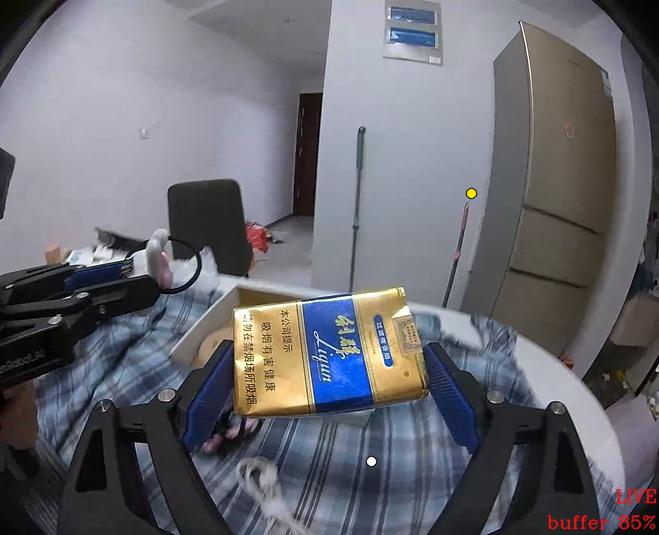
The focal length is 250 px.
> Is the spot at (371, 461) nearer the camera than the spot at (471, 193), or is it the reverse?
The spot at (371, 461).
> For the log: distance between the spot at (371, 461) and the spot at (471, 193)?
Around 134.8 centimetres.
